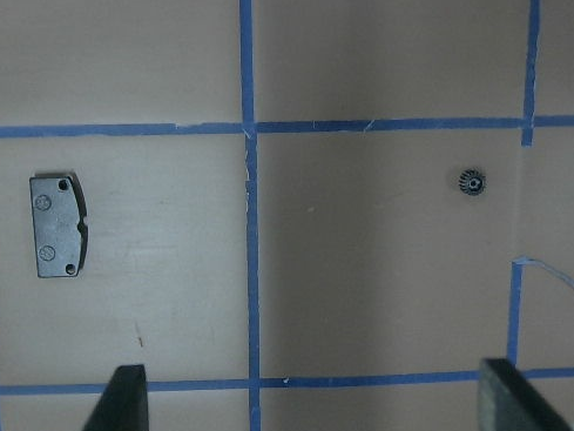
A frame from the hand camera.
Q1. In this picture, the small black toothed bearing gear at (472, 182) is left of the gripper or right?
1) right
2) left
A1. 1) right

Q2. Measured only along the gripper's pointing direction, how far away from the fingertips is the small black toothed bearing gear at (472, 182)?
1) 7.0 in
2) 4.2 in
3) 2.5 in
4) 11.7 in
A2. 4) 11.7 in

